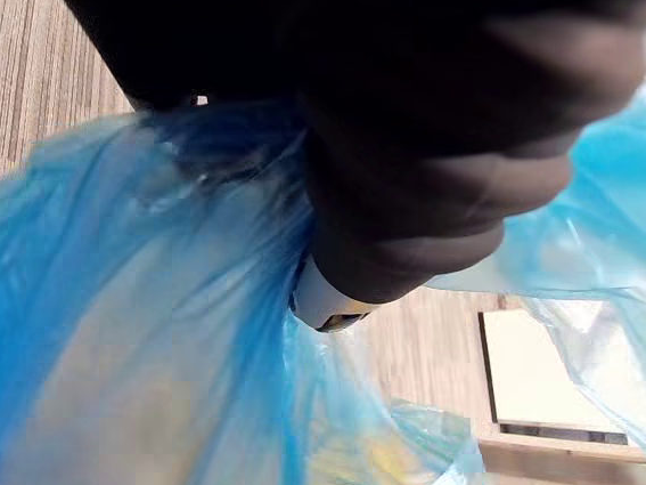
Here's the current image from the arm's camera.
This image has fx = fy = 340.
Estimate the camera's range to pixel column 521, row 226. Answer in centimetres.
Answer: 11 cm
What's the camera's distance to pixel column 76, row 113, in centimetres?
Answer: 64 cm
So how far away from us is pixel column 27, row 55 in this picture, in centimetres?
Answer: 60 cm
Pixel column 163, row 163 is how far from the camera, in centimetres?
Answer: 11 cm
